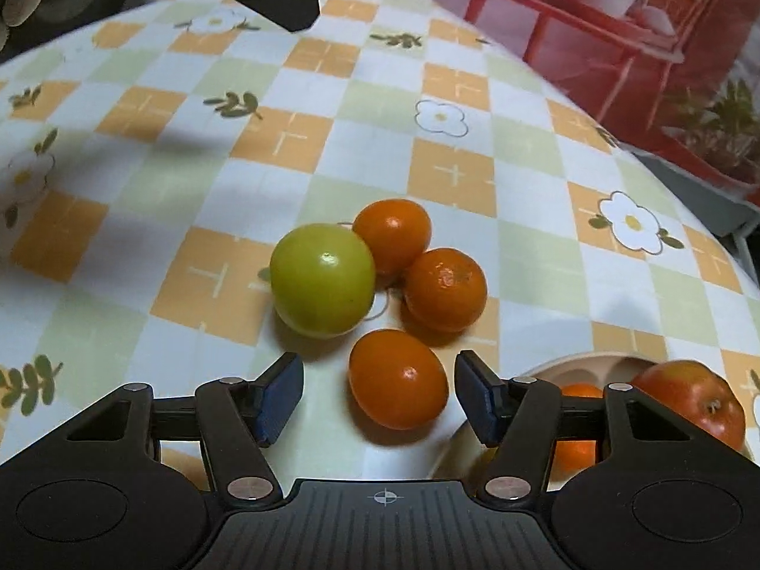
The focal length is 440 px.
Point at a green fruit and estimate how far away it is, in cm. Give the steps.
Pixel: (323, 279)
Endpoints: (322, 223), (322, 337)
Apparent size = 337 - 223 = 114 px
Actual size: about 4.6 cm
Depth = focal length * actual size / apparent size = 440 * 4.6 / 114 = 17.8 cm
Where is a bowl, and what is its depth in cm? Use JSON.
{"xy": [576, 366], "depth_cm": 17.4}
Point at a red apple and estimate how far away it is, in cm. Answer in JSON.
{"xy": [693, 402], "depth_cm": 13.3}
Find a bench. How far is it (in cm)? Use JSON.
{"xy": [107, 176], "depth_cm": 23.0}
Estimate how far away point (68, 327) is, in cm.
17.4
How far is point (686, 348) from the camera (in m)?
0.217
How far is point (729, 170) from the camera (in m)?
0.790
